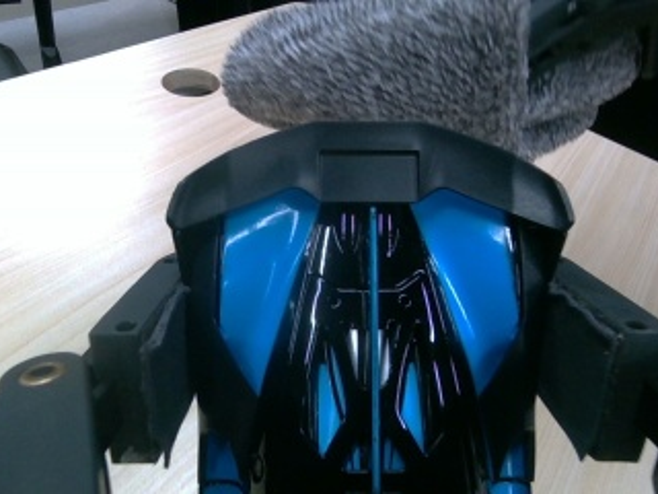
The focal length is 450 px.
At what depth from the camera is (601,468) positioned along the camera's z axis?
215 mm

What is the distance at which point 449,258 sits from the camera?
0.070 m

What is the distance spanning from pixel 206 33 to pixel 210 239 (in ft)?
1.484

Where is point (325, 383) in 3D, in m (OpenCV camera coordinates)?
(-0.001, 0.021, 0.069)

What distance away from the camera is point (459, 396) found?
0.069m

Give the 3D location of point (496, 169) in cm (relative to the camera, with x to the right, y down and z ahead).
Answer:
(2.7, -1.2, 7.2)

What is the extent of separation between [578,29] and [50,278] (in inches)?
10.07

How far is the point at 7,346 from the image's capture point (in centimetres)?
20.0

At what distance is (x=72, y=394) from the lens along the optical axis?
52mm

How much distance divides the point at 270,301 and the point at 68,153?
29.1 centimetres

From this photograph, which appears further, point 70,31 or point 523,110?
point 70,31

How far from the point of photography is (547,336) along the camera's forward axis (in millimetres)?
74

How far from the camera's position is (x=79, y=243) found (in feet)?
0.812

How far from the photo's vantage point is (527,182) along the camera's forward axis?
72mm

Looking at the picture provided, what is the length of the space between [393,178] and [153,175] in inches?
10.27

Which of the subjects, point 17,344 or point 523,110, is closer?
point 523,110

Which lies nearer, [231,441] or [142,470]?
[231,441]
